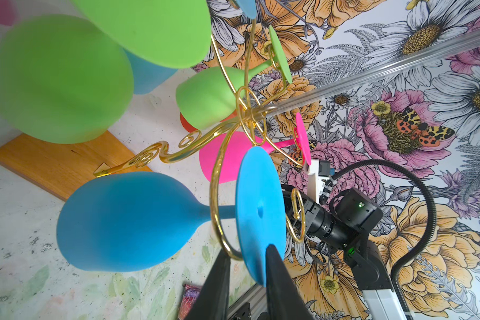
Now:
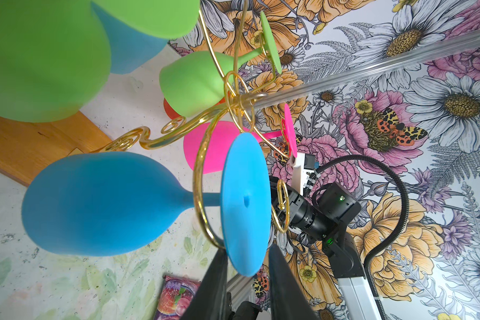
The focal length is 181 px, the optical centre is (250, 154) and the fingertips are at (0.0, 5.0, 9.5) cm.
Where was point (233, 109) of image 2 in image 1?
[245, 123]
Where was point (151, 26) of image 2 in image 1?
[167, 59]
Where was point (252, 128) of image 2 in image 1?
[264, 138]
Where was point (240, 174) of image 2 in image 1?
[253, 186]
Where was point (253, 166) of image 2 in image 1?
[265, 178]
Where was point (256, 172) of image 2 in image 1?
[268, 183]
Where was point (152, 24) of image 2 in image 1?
[170, 56]
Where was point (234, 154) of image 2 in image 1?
[246, 167]
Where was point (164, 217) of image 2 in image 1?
[183, 231]
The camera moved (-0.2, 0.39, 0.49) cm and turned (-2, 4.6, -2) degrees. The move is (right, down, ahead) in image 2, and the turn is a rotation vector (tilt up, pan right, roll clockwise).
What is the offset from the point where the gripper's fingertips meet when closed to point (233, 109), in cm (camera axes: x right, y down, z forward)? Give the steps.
In image 1: (245, 123)
Lens distortion: small
Without the rotation = (245, 123) rotated by (2, -4.6, 2) degrees = (232, 116)
Shift in y = 116 - 109 = 7 px, too small to triangulate
Depth by eye ~ 17.0 cm
Right of the camera ~ -1.6 cm
Down from the camera ~ -4.0 cm
From the fingertips = (right, down, depth) - fingertips = (-1.6, -4.0, 17.0) - (0.0, 5.0, 9.5) = (-1.6, -9.0, 7.5) cm
Between the fingers? no
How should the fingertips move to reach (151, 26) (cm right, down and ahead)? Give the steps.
In image 1: (167, 59)
Lens distortion: small
Without the rotation = (167, 59) rotated by (2, -4.6, 2) degrees = (151, 43)
Shift in y = 43 - 26 = 17 px
Pixels from centre = 43 - 154 = -111 px
Depth = (focal length * move down - pixels from centre * move ahead) / shift = (181 * 0.39 - (-111) * 0.49) / 17 = (70.59 - (-54.39)) / 17 = 124.98 / 17 = 7.4 cm
Right of the camera ~ -4.0 cm
Down from the camera ~ -4.9 cm
From the fingertips = (right, down, depth) - fingertips = (-4.0, -4.9, 7.4) - (0.0, 5.0, 9.5) = (-4.0, -9.9, -2.1) cm
Between the fingers? no
